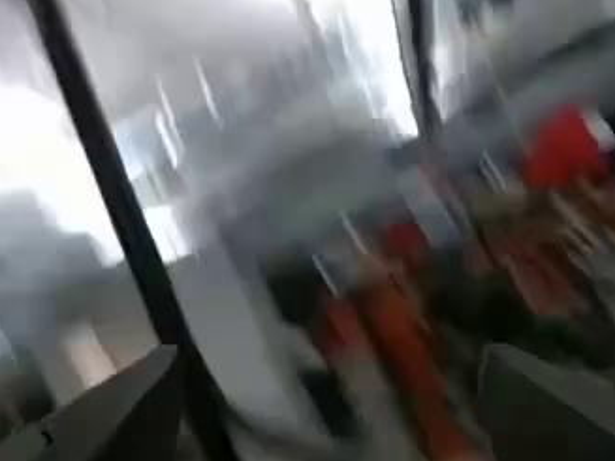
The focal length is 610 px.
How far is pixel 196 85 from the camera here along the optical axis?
2.946 meters

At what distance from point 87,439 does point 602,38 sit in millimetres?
4312

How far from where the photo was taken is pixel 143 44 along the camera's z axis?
8.676 feet

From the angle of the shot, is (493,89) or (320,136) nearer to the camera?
(320,136)

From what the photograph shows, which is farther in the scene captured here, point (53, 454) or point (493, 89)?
point (493, 89)

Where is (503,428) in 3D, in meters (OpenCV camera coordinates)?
(0.031, 0.031, 0.096)

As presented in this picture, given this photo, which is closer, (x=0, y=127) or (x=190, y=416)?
(x=190, y=416)

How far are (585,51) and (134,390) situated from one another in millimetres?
4232

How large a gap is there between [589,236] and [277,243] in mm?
1668

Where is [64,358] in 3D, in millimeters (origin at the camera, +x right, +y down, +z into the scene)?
(-1104, 581, 2682)

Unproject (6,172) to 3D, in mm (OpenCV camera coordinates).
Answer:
(-1323, -256, 2614)

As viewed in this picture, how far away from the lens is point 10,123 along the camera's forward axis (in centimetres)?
251.2

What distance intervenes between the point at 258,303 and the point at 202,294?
31.7 cm

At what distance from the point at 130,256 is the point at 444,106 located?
3179 mm

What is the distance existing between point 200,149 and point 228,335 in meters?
1.020

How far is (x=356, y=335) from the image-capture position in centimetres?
231.5

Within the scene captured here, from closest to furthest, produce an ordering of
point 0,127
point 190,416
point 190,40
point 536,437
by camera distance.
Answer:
1. point 536,437
2. point 190,416
3. point 0,127
4. point 190,40

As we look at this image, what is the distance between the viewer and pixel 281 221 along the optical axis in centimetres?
339.5

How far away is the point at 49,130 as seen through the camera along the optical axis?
2.595m

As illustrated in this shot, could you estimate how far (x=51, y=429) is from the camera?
6.9 centimetres

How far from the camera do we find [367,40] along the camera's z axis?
10.323ft

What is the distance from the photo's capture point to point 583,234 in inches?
85.14

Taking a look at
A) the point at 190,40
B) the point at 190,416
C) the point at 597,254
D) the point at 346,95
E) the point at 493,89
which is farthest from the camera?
the point at 493,89
